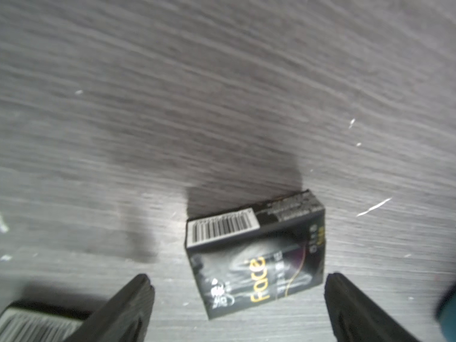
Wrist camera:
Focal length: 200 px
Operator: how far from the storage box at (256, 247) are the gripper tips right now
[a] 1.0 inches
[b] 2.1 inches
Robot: a
